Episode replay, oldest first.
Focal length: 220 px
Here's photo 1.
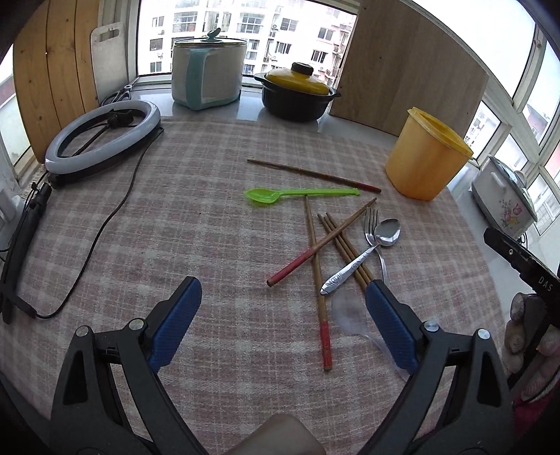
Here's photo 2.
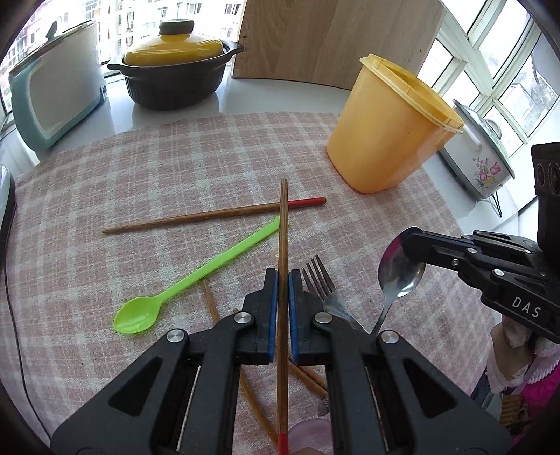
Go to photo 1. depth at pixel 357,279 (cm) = 23
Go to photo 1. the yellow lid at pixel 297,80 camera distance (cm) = 37
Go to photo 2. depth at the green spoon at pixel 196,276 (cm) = 15
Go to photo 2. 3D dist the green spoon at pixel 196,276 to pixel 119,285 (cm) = 7
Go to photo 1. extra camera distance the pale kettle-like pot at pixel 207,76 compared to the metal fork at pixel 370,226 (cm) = 4
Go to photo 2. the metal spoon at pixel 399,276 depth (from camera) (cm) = 13
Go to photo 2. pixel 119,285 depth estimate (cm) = 13
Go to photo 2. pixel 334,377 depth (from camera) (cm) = 5
